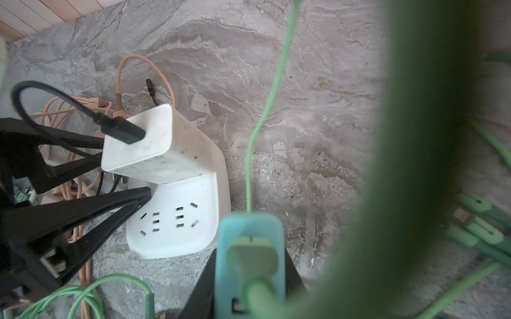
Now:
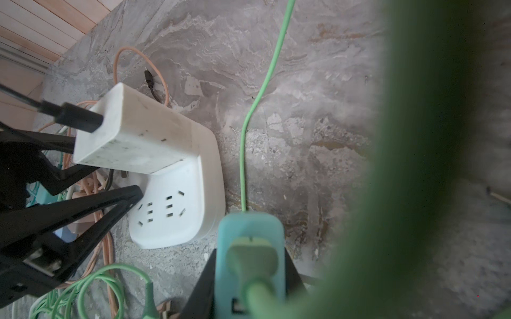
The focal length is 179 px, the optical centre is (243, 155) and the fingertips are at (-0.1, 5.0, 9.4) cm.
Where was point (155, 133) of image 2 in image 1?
[190, 151]
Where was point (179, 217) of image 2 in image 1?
[191, 227]
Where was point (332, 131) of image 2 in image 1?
[327, 163]
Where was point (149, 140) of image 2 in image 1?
[186, 157]
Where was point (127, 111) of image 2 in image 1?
[175, 131]
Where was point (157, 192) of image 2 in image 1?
[165, 202]
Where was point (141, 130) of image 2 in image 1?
[183, 148]
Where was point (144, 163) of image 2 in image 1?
[167, 175]
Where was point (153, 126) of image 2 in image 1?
[190, 145]
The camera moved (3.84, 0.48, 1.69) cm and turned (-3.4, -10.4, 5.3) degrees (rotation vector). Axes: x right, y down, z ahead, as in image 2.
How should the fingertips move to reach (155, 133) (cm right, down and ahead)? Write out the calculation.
In image 1: (190, 151)
Lens distortion: small
With the camera's turn undone = (190, 151) rotated by (3.4, 10.4, -5.3) degrees = (223, 144)
Parallax in x = 223 - 155 = 68 px
Pixels from centre = 223 - 243 = -20 px
Depth = (focal length * move right - pixels from centre * move ahead) / parallax = (179 * 3.84 - (-20) * 1.69) / 68 = (687.36 - (-33.8)) / 68 = 721.16 / 68 = 10.6 cm
Right of the camera = (x - centre x) * depth / focal length = (155 - 243) * 10.6 / 179 = -5.2 cm
Down from the camera = (y - centre y) * depth / focal length = (133 - 155) * 10.6 / 179 = -1.3 cm
Offset = (right, down, depth) - fingertips = (-5.2, -1.3, 10.6) - (-0.1, 5.0, 9.4) = (-5.1, -6.3, 1.2) cm
If I closed now, would that point be between the fingertips? no
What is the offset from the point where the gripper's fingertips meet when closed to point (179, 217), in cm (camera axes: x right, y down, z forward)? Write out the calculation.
In image 1: (191, 227)
Lens distortion: small
With the camera's turn undone = (191, 227) rotated by (3.4, 10.4, -5.3) degrees = (231, 216)
Parallax in x = 231 - 179 = 52 px
Pixels from centre = 231 - 243 = -12 px
Depth = (focal length * move right - pixels from centre * move ahead) / parallax = (179 * 3.84 - (-12) * 1.69) / 52 = (687.36 - (-20.28)) / 52 = 707.64 / 52 = 13.6 cm
Right of the camera: about -4.8 cm
Down from the camera: about 4.4 cm
Offset = (right, down, depth) - fingertips = (-4.8, 4.4, 13.6) - (-0.1, 5.0, 9.4) = (-4.7, -0.6, 4.2) cm
If I closed now, would that point be between the fingertips? no
